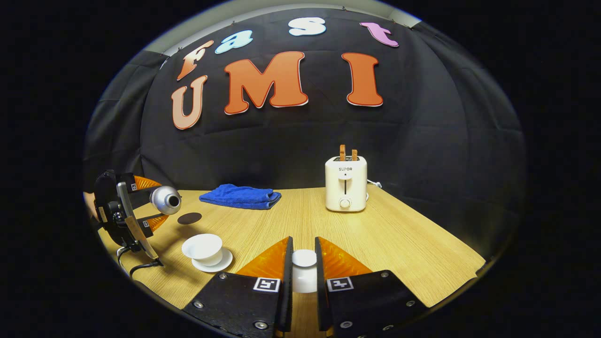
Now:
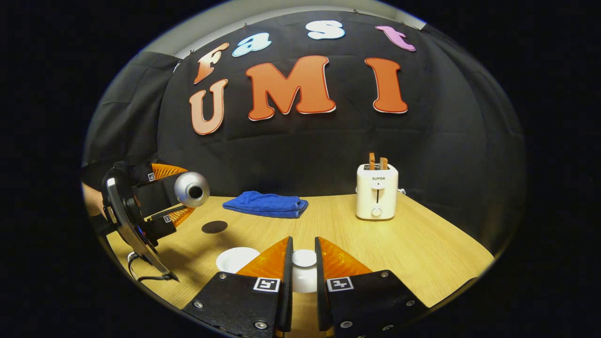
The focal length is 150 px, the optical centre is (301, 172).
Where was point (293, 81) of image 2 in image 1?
[268, 76]
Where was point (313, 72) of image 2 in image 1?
[288, 67]
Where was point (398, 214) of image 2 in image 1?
[369, 206]
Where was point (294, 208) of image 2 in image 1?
[265, 199]
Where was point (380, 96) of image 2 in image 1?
[354, 89]
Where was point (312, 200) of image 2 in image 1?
[285, 192]
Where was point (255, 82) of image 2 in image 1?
[232, 77]
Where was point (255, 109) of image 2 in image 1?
[231, 104]
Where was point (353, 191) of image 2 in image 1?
[323, 183]
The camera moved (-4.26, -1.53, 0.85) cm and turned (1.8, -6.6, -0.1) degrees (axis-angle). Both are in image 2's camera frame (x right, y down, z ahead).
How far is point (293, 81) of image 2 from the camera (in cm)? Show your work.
Same point in image 1: (268, 76)
Lens distortion: too large to triangulate
Depth by eye ≈ 49.5 cm
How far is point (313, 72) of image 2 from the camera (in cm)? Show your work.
Same point in image 1: (288, 67)
Lens distortion: too large to triangulate
Depth by eye ≈ 46.6 cm
